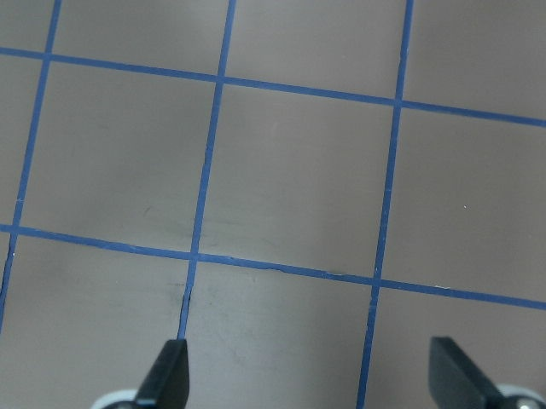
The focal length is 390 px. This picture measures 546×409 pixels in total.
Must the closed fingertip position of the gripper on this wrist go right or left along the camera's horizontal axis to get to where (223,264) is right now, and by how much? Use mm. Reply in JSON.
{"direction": "left", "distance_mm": 82}

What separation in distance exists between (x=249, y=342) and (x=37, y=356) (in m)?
0.28

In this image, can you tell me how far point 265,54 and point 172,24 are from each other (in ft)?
0.44

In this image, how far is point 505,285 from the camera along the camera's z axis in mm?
509

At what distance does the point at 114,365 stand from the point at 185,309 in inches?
4.56

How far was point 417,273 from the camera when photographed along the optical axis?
0.51 meters

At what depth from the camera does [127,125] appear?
531 mm

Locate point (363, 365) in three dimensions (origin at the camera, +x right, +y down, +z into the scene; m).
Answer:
(0.110, 0.207, 0.506)

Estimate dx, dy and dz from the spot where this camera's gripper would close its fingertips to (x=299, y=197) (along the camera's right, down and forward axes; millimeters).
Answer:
(17, -67, 360)

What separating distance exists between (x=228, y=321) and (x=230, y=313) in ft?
0.04

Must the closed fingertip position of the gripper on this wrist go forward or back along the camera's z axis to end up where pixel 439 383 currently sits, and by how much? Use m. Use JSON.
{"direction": "back", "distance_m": 0.023}

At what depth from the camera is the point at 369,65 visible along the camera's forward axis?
53.0 cm

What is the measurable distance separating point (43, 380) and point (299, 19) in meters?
0.59

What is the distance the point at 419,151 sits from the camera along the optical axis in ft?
1.71

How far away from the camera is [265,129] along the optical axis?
0.53 meters

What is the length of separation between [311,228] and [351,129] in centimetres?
14.2

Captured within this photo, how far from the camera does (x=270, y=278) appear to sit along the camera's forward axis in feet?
1.69

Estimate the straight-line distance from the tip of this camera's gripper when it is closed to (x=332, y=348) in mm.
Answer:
375

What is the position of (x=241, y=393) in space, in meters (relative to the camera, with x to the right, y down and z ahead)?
(-0.046, 0.243, 0.506)

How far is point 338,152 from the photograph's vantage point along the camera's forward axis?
0.52 metres

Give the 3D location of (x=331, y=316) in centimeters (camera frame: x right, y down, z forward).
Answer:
(7.1, 14.6, 51.0)

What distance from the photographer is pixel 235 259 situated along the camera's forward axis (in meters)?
0.52
